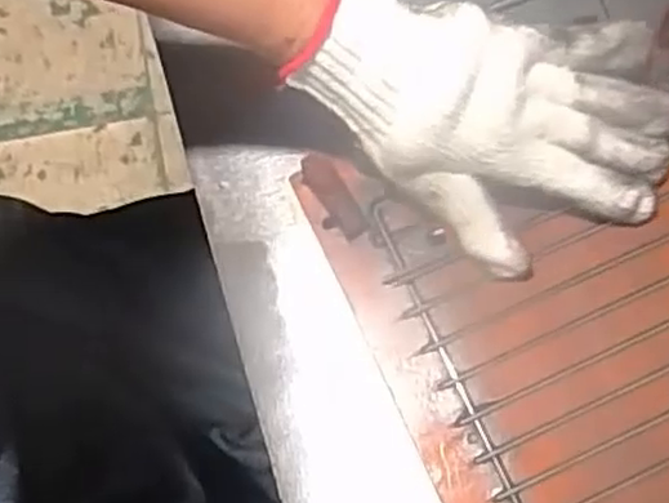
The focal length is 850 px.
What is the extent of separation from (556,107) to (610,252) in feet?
0.255

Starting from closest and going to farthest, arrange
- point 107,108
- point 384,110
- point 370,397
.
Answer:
1. point 384,110
2. point 370,397
3. point 107,108

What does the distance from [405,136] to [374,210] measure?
0.195 ft

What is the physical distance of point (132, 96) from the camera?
4.285 ft

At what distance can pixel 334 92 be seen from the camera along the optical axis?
396mm

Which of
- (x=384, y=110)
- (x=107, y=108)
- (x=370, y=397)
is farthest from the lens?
(x=107, y=108)

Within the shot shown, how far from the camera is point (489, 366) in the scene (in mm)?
413

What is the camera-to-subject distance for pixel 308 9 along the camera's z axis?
375 mm

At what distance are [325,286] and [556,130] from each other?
0.467 ft

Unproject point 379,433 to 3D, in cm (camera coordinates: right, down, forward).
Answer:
(2.3, 9.4, 43.2)

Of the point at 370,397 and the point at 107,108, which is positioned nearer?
the point at 370,397

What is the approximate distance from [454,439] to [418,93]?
6.42 inches

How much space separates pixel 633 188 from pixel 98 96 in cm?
103.1

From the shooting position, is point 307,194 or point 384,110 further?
point 307,194

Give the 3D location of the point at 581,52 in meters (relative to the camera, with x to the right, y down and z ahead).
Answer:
(0.124, -0.099, 0.428)

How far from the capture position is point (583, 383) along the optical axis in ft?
1.335

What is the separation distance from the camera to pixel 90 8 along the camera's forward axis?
1.356 meters

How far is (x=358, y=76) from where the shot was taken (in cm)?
38.6

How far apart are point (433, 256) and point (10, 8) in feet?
3.643

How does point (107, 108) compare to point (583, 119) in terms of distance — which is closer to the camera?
point (583, 119)

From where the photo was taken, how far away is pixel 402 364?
0.419 meters

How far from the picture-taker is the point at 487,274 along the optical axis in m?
0.426

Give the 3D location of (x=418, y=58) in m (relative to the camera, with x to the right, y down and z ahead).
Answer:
(0.038, -0.086, 0.392)
